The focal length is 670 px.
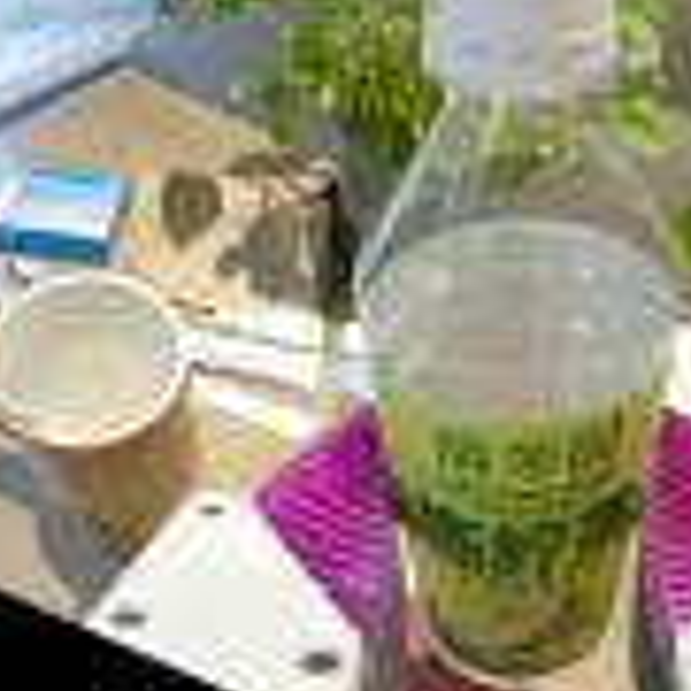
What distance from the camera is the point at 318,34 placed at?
1.301 ft

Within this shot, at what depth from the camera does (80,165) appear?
1.769 feet

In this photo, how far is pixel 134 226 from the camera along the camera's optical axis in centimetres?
47.5

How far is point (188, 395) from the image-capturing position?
0.269 metres

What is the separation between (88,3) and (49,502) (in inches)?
49.45

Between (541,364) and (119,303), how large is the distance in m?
0.239

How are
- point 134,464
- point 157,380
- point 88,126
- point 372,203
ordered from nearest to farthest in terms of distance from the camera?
point 134,464 < point 157,380 < point 372,203 < point 88,126

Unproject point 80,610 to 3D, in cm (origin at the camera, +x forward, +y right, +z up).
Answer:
(30.2, -14.3, -14.6)

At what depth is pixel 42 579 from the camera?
1.012 ft

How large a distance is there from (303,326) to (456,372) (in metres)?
0.355

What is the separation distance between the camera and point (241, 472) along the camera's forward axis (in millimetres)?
375

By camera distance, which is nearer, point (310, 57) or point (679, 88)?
point (310, 57)

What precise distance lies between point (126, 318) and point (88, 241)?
0.183m

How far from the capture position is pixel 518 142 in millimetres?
81

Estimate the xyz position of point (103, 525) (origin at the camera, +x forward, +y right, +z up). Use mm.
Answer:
(280, -112, -87)

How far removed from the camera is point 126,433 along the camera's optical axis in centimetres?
23.5

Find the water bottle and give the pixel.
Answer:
(525, 326)

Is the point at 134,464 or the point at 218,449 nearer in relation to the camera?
the point at 134,464
